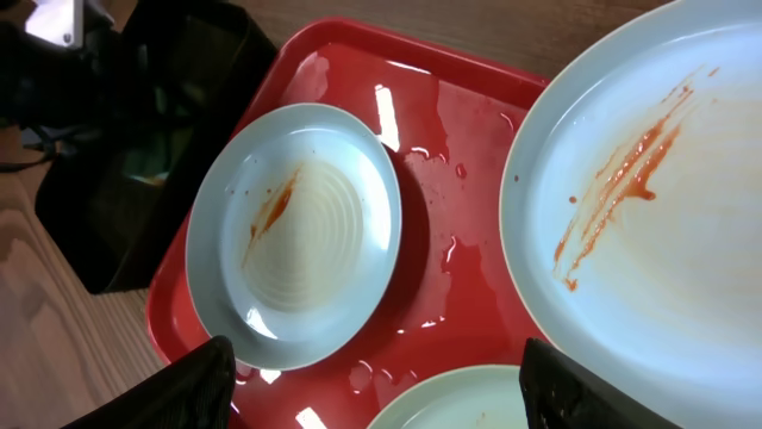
Q1. Keeping the red tray near x=450, y=322 where it is, which way must the plate near x=294, y=228 be moved to reach it, right or left?
[1] right
[2] left
A1. 1

Q2. If we drive the gripper forward 300mm, do the fingertips stop short of the point where they'd be even with the plate near x=294, y=228?
[1] No
[2] Yes
A2. 1

Q3. Which direction in the image, down or up, should the red tray near x=450, y=322 be moved toward the plate near x=294, y=228?
[1] up
[2] down
A3. 1

